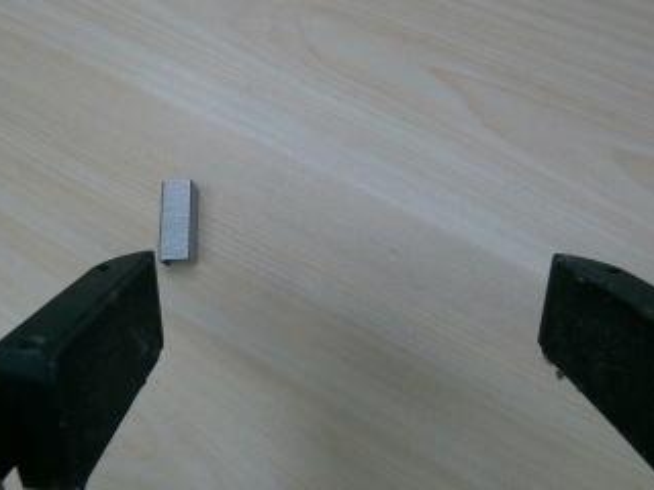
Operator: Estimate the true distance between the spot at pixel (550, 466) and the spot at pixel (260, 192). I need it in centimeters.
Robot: 15.1 centimeters
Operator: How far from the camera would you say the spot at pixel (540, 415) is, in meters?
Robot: 0.163 meters
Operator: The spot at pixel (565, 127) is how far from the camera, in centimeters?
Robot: 19.6 centimeters
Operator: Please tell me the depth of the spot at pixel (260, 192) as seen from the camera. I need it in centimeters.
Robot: 19.1 centimeters
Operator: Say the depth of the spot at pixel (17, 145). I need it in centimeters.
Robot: 20.1 centimeters
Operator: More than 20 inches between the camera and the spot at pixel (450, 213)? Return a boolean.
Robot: False
